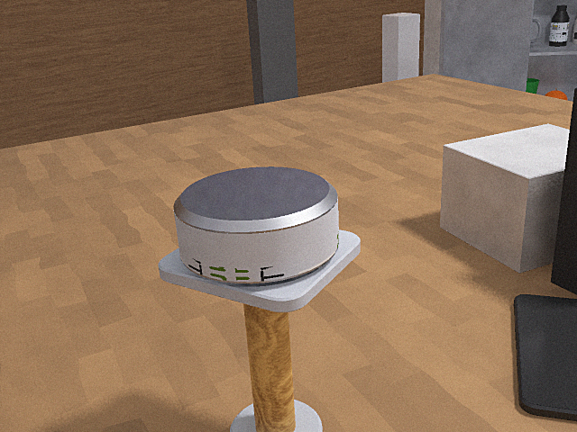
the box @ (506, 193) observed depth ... 55.1 cm
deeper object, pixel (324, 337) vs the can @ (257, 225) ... pixel (324, 337)
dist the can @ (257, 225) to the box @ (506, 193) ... 33.8 cm
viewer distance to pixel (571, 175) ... 49.5 cm
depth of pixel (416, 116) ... 108.3 cm
